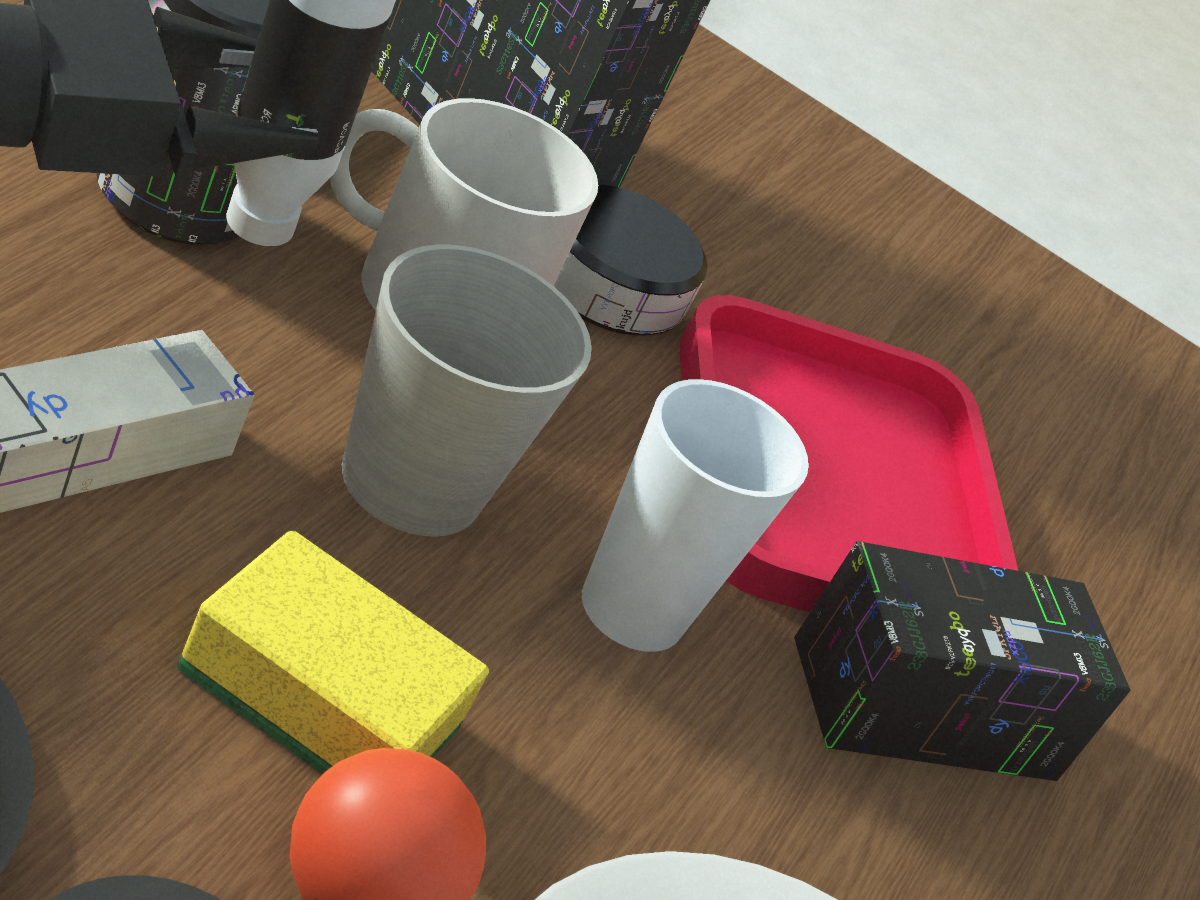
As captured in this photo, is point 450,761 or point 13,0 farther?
point 13,0

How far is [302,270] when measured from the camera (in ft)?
3.288

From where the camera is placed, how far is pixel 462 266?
2.938ft

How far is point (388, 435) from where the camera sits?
2.836ft

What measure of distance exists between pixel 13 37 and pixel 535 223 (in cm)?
25.2

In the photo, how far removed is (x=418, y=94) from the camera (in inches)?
44.54

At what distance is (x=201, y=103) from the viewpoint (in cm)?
92.7

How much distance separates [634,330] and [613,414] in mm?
65

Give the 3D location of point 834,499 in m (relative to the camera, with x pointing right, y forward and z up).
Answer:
(0.113, 1.026, -0.024)

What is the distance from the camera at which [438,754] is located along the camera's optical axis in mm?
811

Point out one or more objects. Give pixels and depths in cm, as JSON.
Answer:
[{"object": "cup", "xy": [440, 414], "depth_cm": 84.4}]

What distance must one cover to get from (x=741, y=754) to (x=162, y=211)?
0.358m

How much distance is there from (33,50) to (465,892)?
35.4 centimetres

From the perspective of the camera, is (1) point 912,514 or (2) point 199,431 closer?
(2) point 199,431

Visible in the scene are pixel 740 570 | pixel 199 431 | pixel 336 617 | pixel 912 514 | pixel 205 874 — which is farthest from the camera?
pixel 912 514

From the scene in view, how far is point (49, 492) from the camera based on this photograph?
0.825 m

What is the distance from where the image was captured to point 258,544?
0.857m

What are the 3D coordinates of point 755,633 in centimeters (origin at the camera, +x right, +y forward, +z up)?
(6.8, 93.5, -8.1)
